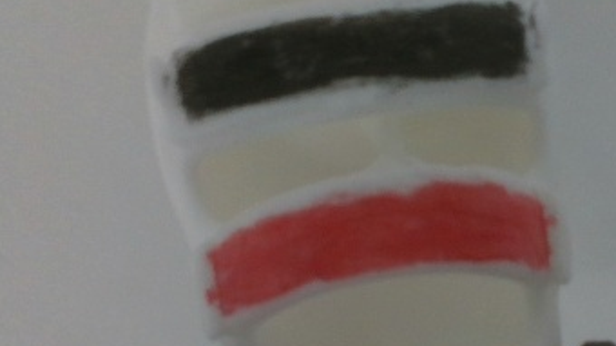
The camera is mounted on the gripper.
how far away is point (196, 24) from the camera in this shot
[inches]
4.3
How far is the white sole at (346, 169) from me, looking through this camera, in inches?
4.0
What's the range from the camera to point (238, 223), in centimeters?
10.4
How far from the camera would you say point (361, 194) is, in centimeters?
9.8
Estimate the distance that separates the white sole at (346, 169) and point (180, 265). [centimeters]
9.9
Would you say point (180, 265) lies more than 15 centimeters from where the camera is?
yes
